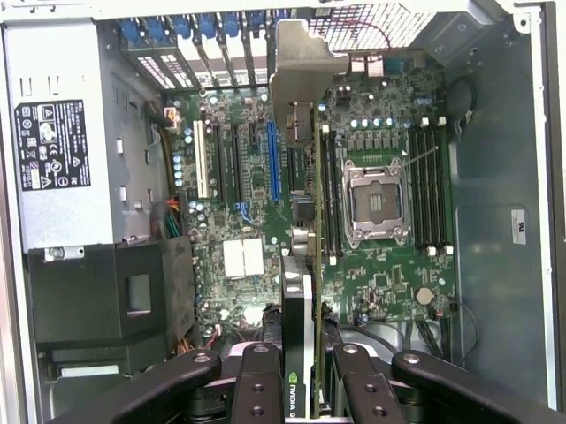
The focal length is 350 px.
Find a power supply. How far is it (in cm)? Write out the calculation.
Pixel: (58, 142)
Edge pixels: (76, 23), (97, 242)
Size in pixels = √((97 − 76)² + (242 − 23)²) = 220 px
True size ≈ 16.3 cm
Depth = focal length × true size ÷ size in pixels = 350 × 16.3 ÷ 220 = 25.9 cm
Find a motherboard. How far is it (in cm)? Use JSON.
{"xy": [380, 265], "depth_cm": 41.0}
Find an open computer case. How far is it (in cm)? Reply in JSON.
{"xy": [496, 177], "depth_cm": 32.4}
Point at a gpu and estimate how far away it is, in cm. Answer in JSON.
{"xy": [294, 326], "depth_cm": 12.9}
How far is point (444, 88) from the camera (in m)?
0.40
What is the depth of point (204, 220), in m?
0.40
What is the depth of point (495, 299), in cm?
33.6
